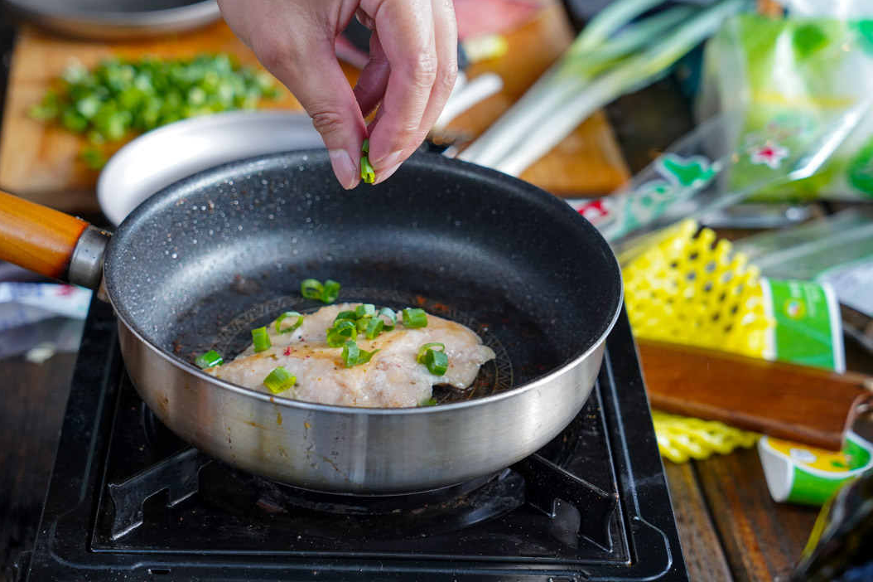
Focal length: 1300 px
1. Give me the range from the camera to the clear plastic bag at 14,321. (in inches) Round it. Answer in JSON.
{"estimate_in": 24}
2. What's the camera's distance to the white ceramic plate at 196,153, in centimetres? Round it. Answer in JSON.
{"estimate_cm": 71}
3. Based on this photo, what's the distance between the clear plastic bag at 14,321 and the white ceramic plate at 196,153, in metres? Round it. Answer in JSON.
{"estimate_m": 0.15}
